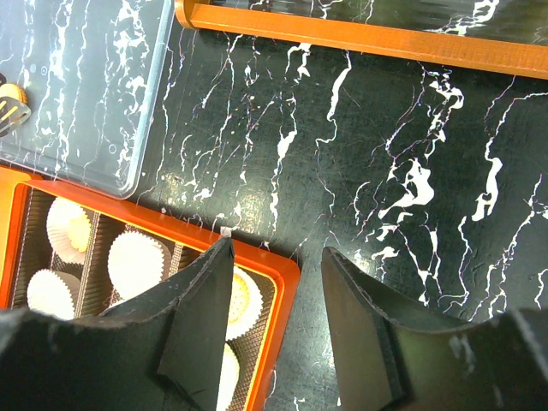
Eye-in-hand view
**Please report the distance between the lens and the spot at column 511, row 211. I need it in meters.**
0.262 m.

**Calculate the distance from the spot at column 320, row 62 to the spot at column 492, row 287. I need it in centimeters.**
24.2 cm.

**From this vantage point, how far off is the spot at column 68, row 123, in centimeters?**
41.1 cm.

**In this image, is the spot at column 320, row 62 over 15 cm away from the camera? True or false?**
True.

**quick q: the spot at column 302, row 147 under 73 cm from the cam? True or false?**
True.

